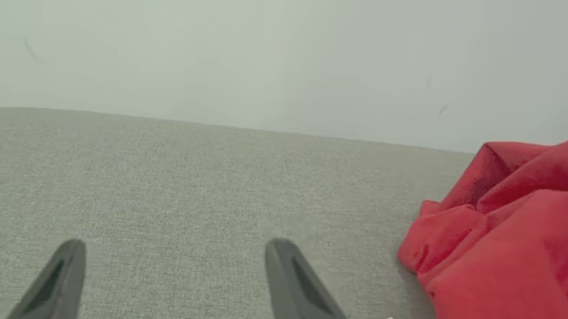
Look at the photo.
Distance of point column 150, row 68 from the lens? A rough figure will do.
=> 590 mm
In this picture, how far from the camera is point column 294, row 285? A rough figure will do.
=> 87 mm
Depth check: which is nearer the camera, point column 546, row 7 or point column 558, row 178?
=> point column 558, row 178
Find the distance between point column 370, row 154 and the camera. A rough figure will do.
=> 436 mm
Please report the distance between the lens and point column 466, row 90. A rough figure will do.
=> 669 mm
